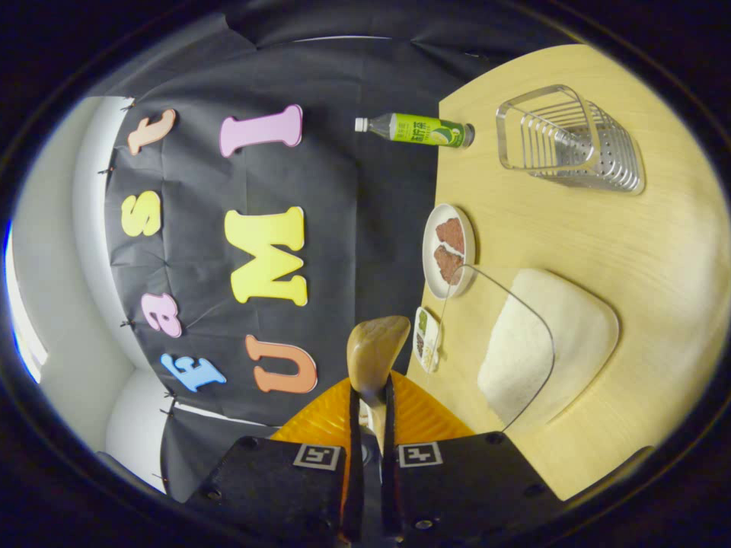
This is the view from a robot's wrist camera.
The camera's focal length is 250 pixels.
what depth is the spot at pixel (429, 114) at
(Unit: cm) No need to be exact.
59 cm.

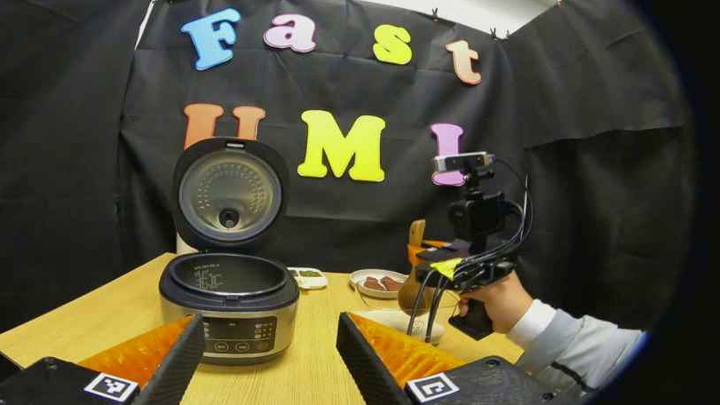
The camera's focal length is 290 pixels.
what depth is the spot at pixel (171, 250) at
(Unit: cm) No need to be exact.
86 cm.

